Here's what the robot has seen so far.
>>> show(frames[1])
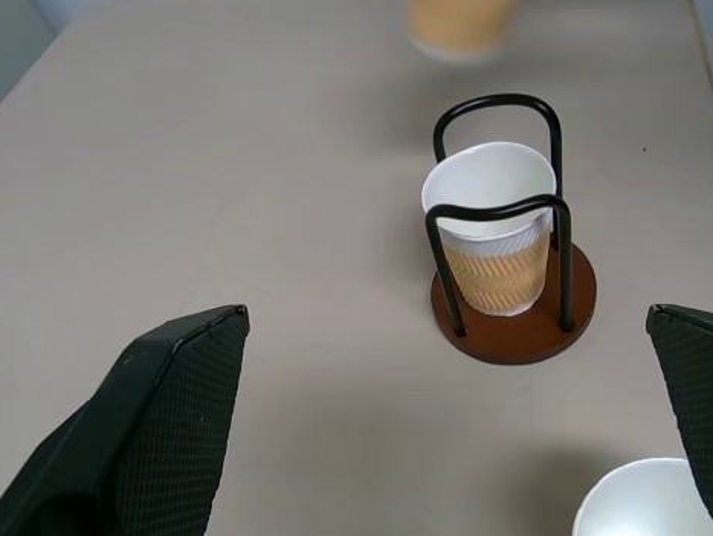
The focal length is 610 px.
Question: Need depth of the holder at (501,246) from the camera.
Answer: The holder at (501,246) is at a depth of 29.3 cm.

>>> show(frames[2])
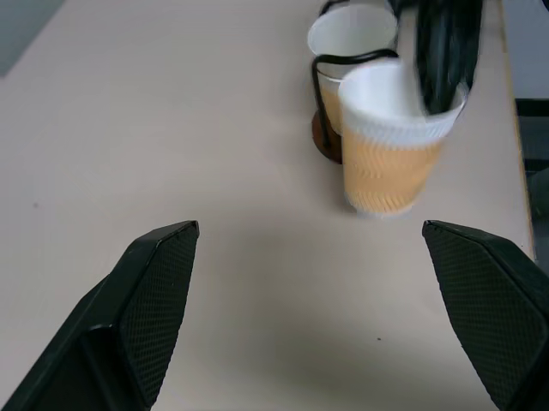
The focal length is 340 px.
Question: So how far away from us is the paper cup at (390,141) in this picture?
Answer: In camera coordinates, the paper cup at (390,141) has a depth of 19.8 cm.

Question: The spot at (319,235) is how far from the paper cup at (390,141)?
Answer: Going straight from the paper cup at (390,141) to the spot at (319,235) covers 13.7 cm.

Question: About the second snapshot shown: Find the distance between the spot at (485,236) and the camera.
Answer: The distance between the camera and the spot at (485,236) comes out to 7.9 cm.

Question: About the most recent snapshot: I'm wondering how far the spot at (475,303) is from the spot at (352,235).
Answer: The distance from the spot at (352,235) to the spot at (475,303) is 23.2 cm.

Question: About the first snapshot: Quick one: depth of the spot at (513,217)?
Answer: The scene depth at the spot at (513,217) is 28.5 cm.

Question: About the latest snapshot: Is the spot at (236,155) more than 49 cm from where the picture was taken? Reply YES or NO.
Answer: NO.

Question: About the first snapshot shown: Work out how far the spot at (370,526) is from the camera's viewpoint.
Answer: The camera is separated from the spot at (370,526) by 31.0 cm.

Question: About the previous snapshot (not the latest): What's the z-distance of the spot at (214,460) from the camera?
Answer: The spot at (214,460) has a depth from the camera of 8.7 cm.

